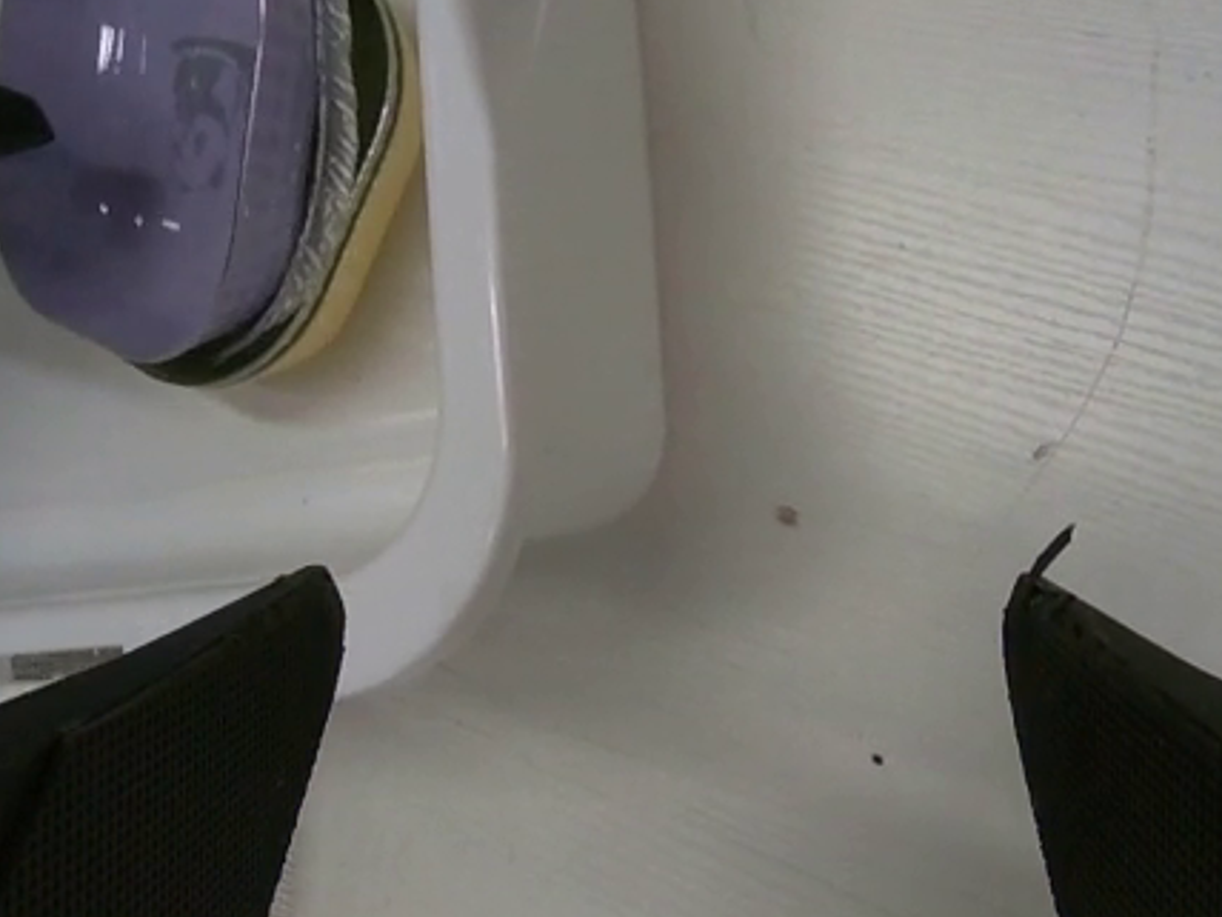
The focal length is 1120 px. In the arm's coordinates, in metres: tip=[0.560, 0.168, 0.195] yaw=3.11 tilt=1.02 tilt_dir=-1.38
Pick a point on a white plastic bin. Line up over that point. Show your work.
White plastic bin: pixel (15, 495)
Where the gripper would land: (908, 583)
Error right in the image ≈ -0.343 m
Error up in the image ≈ 0.031 m
Image right, in the arm's axes = (cos(yaw), sin(yaw)) = (cos(3.11), sin(3.11)) = (-1.000, 0.032)
Image up, in the arm's axes = (-sin(yaw), cos(yaw)) = (-0.032, -1.000)
Move = error right × image right + error up × image up = -0.343 × (-1.000, 0.032) + 0.031 × (-0.032, -1.000) = (0.342, -0.042) m
New position = tip + move = (0.560, 0.168) + (0.342, -0.042) = (0.902, 0.126) m
Distance to move = √(0.342² + (-0.042)²) = 0.345 m
Lined up to begin with (within 0.02 m)? 0.345 ≥ 0.02, so no
